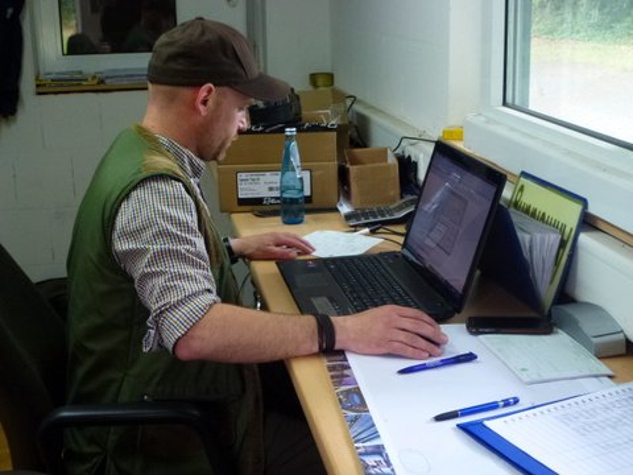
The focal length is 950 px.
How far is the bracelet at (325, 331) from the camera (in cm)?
152.6
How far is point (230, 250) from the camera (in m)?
2.006
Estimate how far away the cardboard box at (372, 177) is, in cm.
255.0
